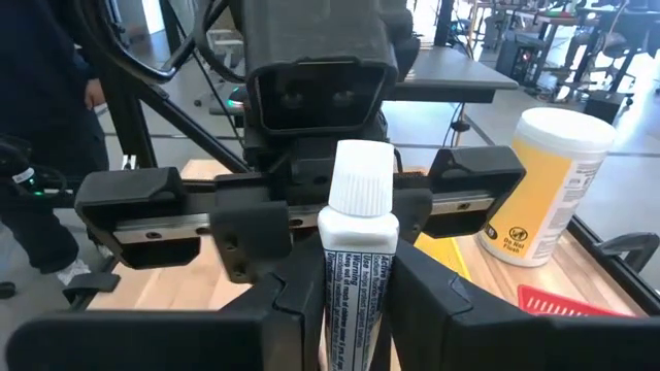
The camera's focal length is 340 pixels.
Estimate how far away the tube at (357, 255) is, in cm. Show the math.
Real size: about 1.8 cm
Endpoints: (324, 255), (394, 255)
Apparent size = 394 - 324 = 70 px
Distance from the camera = focal length * real size / apparent size = 340 * 1.8 / 70 = 8.7 cm
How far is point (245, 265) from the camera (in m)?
0.141
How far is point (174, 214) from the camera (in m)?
0.142
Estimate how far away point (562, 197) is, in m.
0.428
